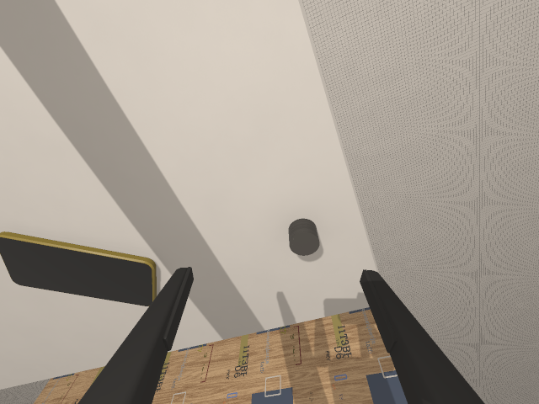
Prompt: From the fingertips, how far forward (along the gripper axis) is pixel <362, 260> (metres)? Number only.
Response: 0.108

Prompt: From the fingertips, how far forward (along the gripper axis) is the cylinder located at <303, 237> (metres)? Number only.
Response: 0.089

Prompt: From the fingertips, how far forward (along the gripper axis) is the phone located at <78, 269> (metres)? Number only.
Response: 0.110

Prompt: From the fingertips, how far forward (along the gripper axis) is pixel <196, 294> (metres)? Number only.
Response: 0.114

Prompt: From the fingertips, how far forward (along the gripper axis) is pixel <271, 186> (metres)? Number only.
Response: 0.111

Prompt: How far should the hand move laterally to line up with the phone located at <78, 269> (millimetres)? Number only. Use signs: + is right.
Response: -209

